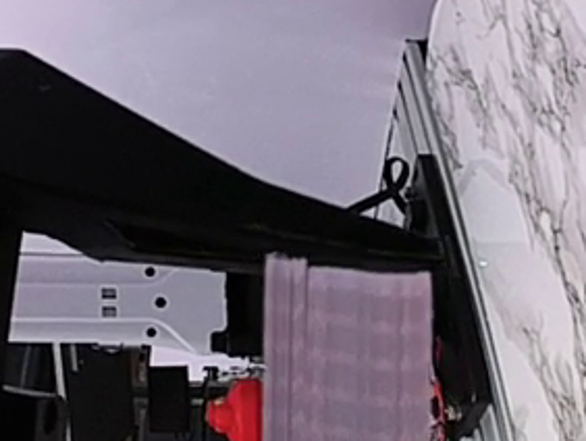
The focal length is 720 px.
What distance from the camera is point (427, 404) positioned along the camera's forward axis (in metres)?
0.07

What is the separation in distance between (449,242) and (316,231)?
1.131 feet

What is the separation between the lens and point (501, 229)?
35.7 cm

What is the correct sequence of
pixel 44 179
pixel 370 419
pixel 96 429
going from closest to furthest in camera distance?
pixel 370 419, pixel 44 179, pixel 96 429

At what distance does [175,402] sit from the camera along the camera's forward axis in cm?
339.1

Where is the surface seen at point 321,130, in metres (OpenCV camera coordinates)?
(0.027, -0.086, 0.675)

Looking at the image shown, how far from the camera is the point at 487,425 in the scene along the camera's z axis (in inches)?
14.79

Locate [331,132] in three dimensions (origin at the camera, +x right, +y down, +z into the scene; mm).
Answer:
(37, -84, 678)

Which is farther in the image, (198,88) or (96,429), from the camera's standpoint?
(96,429)

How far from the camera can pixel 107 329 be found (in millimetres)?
387

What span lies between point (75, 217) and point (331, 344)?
0.05 meters

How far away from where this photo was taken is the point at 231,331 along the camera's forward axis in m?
0.40

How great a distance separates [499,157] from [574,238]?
9.7 centimetres

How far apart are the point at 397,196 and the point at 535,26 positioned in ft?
0.69

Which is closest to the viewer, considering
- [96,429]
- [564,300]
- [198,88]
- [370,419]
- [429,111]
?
[370,419]

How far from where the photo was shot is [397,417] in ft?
0.24

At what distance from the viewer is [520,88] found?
0.33 metres

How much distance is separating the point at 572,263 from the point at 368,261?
0.19m

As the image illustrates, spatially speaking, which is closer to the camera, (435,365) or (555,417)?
(555,417)

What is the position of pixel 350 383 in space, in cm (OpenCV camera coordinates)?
(0.6, 1.7, 7.4)

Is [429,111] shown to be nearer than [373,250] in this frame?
No

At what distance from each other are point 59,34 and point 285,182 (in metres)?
0.28

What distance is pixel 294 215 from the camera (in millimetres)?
109
